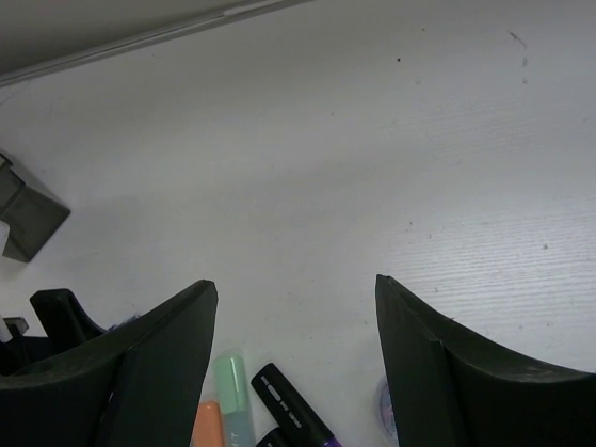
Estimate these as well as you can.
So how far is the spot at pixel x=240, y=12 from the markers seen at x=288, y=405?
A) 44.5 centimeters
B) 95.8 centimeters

A)

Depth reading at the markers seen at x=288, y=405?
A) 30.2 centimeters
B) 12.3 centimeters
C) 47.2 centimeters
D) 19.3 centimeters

A)

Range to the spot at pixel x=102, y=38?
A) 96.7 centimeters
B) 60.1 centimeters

B)

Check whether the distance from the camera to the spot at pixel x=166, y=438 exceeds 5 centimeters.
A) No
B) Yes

B)

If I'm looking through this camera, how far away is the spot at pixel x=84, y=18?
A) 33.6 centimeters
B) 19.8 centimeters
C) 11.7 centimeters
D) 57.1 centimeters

D)

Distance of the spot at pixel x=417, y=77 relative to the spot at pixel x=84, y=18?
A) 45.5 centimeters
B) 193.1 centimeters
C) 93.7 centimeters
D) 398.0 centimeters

A)

